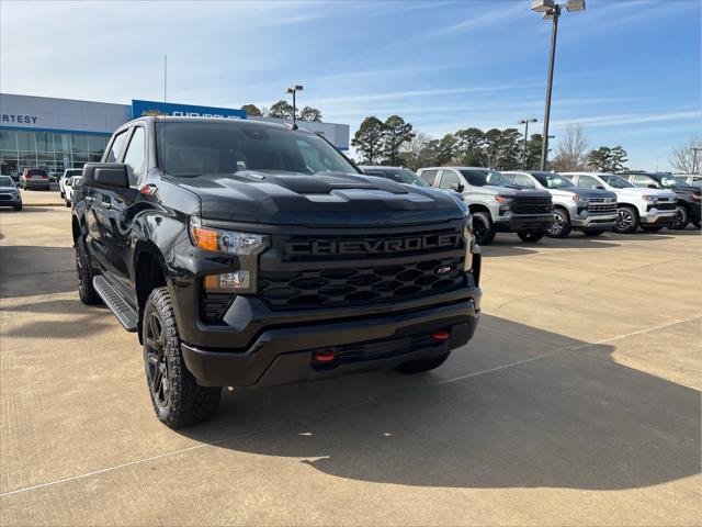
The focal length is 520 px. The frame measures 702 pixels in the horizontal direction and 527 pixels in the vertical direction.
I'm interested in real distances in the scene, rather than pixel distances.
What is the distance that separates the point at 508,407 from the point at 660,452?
0.87 meters

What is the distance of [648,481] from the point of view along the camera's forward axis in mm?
2596

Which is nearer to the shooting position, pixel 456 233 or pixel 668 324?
pixel 456 233

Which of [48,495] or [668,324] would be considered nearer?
[48,495]

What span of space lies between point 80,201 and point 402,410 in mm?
4252

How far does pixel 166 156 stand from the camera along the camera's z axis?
3.61 meters

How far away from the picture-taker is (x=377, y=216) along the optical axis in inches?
109

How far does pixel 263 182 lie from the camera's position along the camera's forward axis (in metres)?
3.02

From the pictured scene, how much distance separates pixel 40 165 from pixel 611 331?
52715mm

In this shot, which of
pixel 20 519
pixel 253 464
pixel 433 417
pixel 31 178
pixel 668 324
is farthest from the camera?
pixel 31 178

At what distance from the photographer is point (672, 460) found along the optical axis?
9.16 feet

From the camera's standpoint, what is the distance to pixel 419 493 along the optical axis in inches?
97.4

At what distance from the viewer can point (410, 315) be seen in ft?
9.40

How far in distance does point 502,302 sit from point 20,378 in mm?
4919

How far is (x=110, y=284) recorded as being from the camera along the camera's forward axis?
467 centimetres

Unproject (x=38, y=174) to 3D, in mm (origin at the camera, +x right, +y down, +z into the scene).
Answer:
(-23627, -6768, 39594)

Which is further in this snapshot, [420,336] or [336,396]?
[336,396]

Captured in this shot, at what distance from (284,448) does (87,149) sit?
172 ft

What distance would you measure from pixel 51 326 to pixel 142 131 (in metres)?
2.35

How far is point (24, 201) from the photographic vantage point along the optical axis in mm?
28391

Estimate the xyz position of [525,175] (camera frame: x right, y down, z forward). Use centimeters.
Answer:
(501, -253, 1498)

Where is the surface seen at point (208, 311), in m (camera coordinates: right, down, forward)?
(-0.70, 0.24, 2.58)

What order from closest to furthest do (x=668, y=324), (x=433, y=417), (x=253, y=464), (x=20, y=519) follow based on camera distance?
(x=20, y=519) → (x=253, y=464) → (x=433, y=417) → (x=668, y=324)
